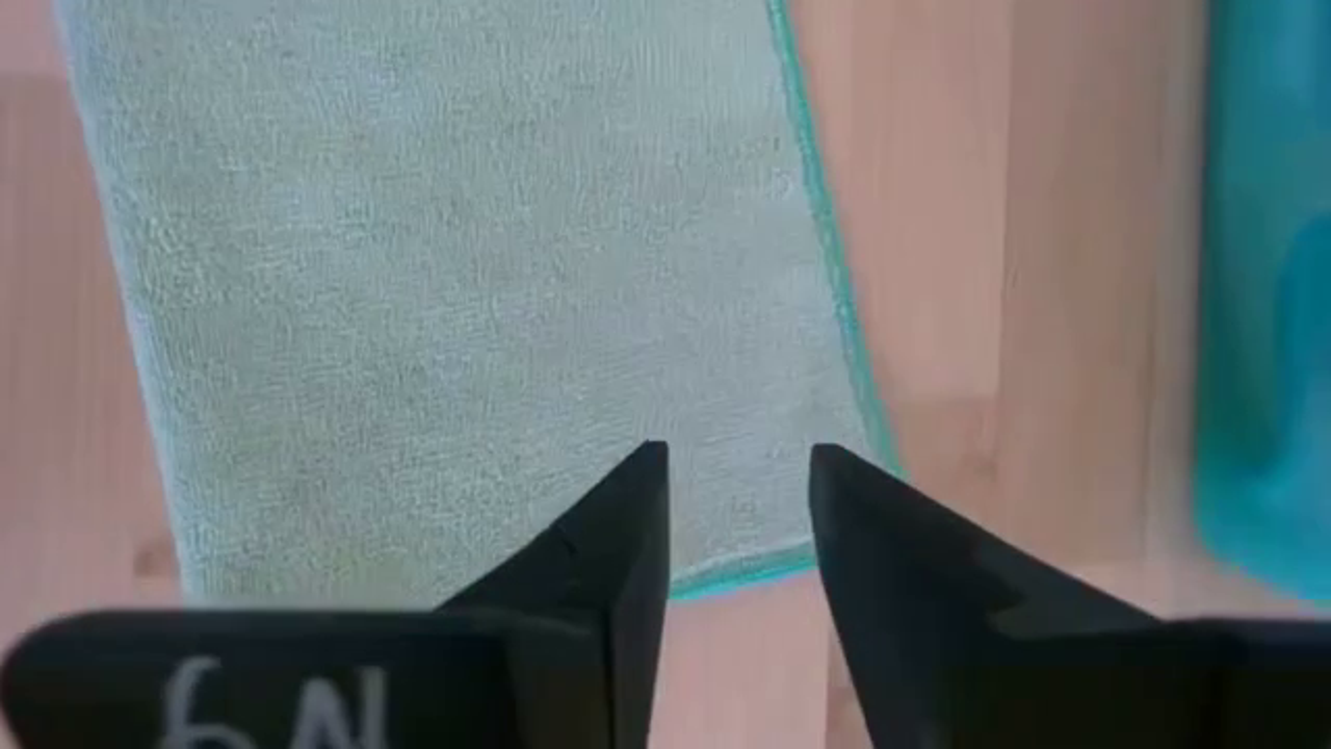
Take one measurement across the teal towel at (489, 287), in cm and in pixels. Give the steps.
Actual span ≈ 19.1 cm
Edge pixels: (127, 309), (843, 266)
Span in the image = sqrt((843 - 127)^2 + (309 - 266)^2) = 717 px
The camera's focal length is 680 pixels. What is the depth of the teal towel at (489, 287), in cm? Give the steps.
Distance = focal length * actual span / span in the image = 680 * 19.1 / 717 = 18.1 cm
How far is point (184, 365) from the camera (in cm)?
17.4
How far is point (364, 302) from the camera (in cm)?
17.9
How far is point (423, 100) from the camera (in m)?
0.181
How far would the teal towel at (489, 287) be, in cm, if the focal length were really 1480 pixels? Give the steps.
Distance = focal length * actual span / span in the image = 1480 * 19.1 / 717 = 39.4 cm
